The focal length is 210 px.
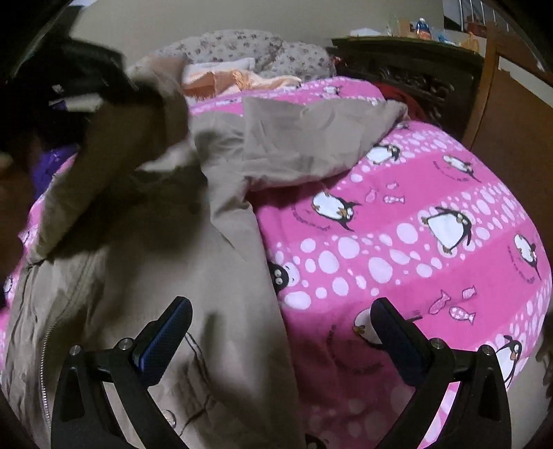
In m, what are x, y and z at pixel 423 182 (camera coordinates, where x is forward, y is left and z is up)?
(0.189, -0.156, 0.059)

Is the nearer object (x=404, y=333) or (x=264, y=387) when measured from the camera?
(x=404, y=333)

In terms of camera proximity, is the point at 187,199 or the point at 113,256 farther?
the point at 187,199

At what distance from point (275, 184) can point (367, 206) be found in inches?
3.83

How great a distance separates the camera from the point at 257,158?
0.209 metres

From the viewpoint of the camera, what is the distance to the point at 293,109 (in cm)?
30.2

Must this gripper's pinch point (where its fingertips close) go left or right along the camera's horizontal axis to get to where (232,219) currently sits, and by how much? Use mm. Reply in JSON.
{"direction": "left", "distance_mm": 38}

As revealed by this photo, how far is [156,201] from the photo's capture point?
225 mm

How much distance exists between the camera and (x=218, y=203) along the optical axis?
16.9 centimetres

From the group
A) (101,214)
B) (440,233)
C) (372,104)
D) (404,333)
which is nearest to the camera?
(404,333)

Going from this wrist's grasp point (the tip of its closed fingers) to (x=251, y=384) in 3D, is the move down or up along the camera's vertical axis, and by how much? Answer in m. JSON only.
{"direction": "down", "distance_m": 0.049}

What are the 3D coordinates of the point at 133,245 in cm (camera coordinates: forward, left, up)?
(18.3, 15.2, -0.9)

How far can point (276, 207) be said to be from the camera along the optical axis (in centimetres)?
21.9

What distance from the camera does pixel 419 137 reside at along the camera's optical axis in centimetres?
24.0

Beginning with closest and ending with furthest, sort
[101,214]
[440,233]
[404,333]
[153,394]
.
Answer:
[404,333] < [153,394] < [440,233] < [101,214]

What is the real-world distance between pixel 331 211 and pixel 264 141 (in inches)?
4.29

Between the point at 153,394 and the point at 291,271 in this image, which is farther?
the point at 291,271

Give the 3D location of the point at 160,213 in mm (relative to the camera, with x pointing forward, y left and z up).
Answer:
(213, 136, 26)

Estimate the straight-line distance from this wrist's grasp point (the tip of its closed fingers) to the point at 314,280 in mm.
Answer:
42

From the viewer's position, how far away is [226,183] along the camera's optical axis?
0.586 ft

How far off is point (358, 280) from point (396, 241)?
0.177 feet

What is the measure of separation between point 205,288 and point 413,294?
0.513ft

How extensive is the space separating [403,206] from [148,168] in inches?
12.58

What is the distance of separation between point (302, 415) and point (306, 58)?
3.644ft

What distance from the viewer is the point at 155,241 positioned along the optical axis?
0.187 metres

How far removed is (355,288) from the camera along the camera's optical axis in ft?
0.493

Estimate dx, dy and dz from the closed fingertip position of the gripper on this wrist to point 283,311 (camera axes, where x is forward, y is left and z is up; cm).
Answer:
(2.0, -0.1, -1.8)
